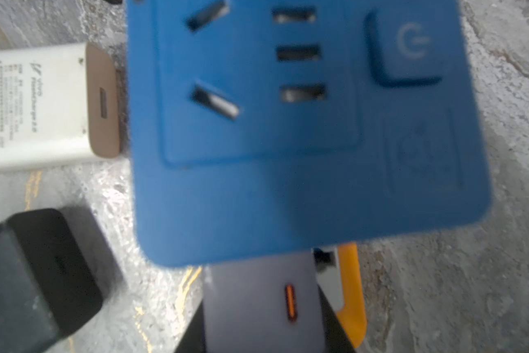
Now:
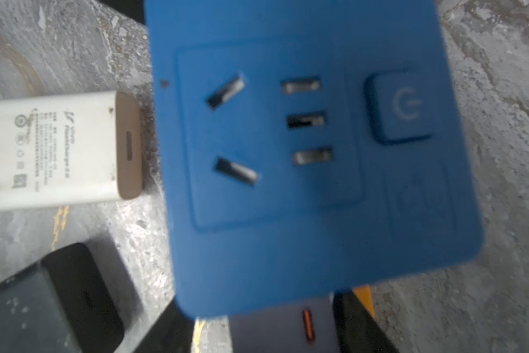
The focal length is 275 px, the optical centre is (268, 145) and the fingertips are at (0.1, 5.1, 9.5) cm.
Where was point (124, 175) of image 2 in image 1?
[97, 131]
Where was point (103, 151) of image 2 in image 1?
[73, 103]
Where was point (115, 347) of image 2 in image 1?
[91, 315]
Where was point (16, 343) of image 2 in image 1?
out of view
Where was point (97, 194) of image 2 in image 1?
[67, 149]
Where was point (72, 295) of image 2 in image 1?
[42, 259]
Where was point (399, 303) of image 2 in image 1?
[391, 261]
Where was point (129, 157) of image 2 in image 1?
[103, 115]
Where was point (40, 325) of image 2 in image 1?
[5, 287]
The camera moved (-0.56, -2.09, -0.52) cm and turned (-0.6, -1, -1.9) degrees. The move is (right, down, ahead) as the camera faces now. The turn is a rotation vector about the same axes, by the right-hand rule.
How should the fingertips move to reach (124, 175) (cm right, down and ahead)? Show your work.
Match in image 1: (97, 131)
Lens distortion: small
Without the rotation = (97, 131) rotated by (0.6, 1, 1.9) degrees = (104, 123)
Shift in y = 123 - 175 = -52 px
Pixels from centre = 123 - 145 = -22 px
Depth = (focal length * move down - pixels from centre * move ahead) / shift = (275 * (-2.09) - (-22) * (-0.52)) / (-52) = (-574.75 - 11.44) / (-52) = -586.19 / (-52) = 11.3 cm
Right of the camera = (x - centre x) * depth / focal length = (124 - 268) * 11.3 / 275 = -5.9 cm
Down from the camera = (y - centre y) * depth / focal length = (175 - 145) * 11.3 / 275 = 1.2 cm
Offset = (right, down, depth) - fingertips = (-5.9, 1.2, 11.3) - (0.1, 5.1, 9.5) = (-6.0, -3.9, 1.8) cm
If I closed now, would that point be between the fingertips? no
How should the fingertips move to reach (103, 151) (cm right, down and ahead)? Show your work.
Match in image 1: (73, 103)
Lens distortion: small
Without the rotation = (73, 103) rotated by (0.6, 1, 1.9) degrees = (81, 94)
Shift in y = 94 - 151 = -57 px
Pixels from centre = 94 - 145 = -51 px
Depth = (focal length * move down - pixels from centre * move ahead) / shift = (275 * (-2.09) - (-51) * (-0.52)) / (-57) = (-574.75 - 26.52) / (-57) = -601.27 / (-57) = 10.5 cm
Right of the camera = (x - centre x) * depth / focal length = (103 - 268) * 10.5 / 275 = -6.3 cm
Down from the camera = (y - centre y) * depth / focal length = (151 - 145) * 10.5 / 275 = 0.2 cm
Offset = (right, down, depth) - fingertips = (-6.3, 0.2, 10.5) - (0.1, 5.1, 9.5) = (-6.4, -4.9, 1.0) cm
If I closed now, would that point be between the fingertips? no
